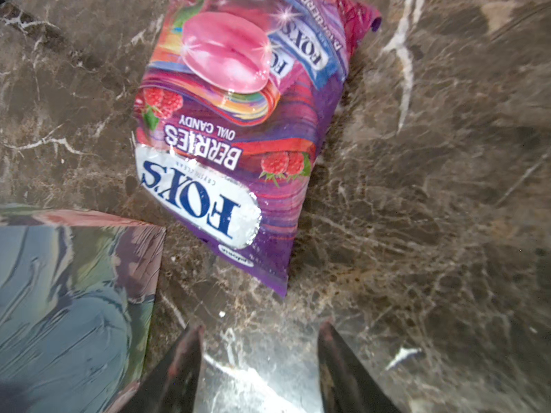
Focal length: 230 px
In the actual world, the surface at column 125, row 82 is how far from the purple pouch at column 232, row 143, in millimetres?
~176 millimetres.
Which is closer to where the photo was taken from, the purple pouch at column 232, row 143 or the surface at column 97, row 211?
The purple pouch at column 232, row 143.
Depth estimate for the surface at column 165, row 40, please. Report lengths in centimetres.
~12.2 centimetres.
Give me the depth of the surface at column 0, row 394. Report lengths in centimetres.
~8.6 centimetres.
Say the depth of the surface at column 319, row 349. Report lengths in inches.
~3.9 inches.
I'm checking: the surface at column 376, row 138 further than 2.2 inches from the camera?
Yes.
